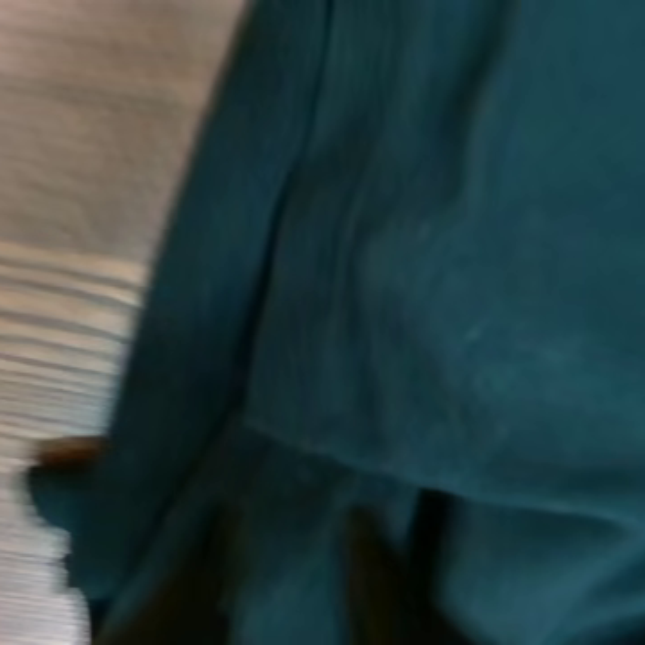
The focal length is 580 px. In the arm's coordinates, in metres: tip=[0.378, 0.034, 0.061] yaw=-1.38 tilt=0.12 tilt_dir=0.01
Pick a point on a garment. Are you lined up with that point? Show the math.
Garment: pixel (509, 292)
Where the gripper would land: (284, 373)
Offset right in the image ~ 0.056 m
Offset up in the image ~ 0.023 m
Image right, in the arm's axes = (cos(yaw), sin(yaw)) = (cos(-1.38), sin(-1.38)) = (0.190, -0.982)
Image up, in the arm's axes = (-sin(yaw), cos(yaw)) = (0.982, 0.190)
Move = offset right * image right + offset up * image up = 0.056 * (0.190, -0.982) + 0.023 * (0.982, 0.190) = (0.033, -0.051) m
Target = tip + move = (0.378, 0.034) + (0.033, -0.051) = (0.411, -0.017) m
Distance to move = sqrt(0.033**2 + (-0.051)**2) = 0.061 m
Lined up (within 0.02 m)? 0.061 >= 0.02, so no
